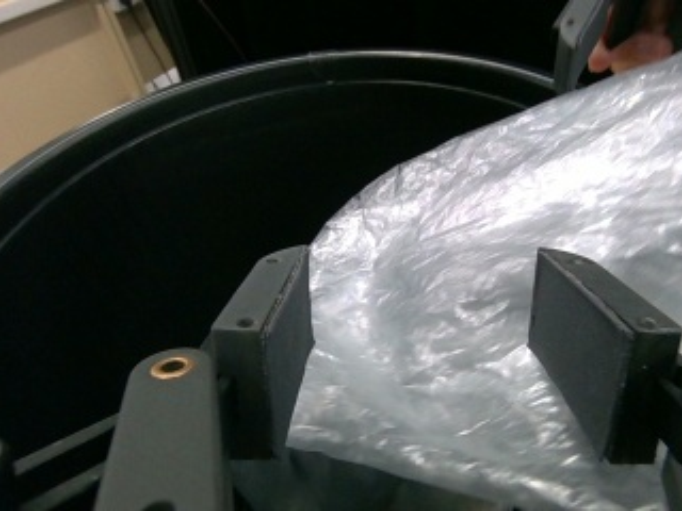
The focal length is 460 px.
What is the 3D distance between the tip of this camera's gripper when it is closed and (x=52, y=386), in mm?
148

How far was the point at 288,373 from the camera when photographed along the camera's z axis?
0.086 m

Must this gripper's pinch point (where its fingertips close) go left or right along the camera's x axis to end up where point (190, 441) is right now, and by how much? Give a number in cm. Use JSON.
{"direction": "left", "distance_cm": 3.7}

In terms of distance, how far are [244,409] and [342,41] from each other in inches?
56.96

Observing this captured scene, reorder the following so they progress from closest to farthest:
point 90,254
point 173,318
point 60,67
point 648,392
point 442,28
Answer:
point 648,392 < point 90,254 < point 173,318 < point 442,28 < point 60,67

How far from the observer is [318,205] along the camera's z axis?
0.862 ft

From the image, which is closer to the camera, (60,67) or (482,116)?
(482,116)

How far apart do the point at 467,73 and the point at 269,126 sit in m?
0.104

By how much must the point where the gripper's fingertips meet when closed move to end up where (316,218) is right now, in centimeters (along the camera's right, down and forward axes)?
(-3.3, -2.9, 15.2)

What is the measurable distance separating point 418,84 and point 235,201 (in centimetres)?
11.3

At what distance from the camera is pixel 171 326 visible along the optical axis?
0.239 metres

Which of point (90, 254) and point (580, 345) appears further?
point (90, 254)

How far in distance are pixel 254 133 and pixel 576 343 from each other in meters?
0.202

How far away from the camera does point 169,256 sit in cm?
23.7

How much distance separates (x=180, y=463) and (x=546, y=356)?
7.5cm

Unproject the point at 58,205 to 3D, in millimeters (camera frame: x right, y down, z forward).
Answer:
(-114, -20, 197)

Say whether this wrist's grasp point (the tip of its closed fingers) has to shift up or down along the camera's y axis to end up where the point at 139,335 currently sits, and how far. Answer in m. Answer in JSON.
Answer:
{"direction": "down", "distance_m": 0.030}

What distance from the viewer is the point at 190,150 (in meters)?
0.236

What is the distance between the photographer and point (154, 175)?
228 millimetres

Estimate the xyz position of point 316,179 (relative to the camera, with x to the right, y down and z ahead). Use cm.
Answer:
(-1.3, -4.2, 25.9)

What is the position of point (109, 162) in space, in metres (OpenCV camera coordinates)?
(-0.102, -0.041, 0.214)

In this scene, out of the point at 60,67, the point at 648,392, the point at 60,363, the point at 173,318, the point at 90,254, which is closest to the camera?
the point at 648,392

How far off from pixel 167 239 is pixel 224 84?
0.269ft

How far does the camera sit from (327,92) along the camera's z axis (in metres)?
0.242

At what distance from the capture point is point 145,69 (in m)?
1.877

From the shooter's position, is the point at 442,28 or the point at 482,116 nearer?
the point at 482,116

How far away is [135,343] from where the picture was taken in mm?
220
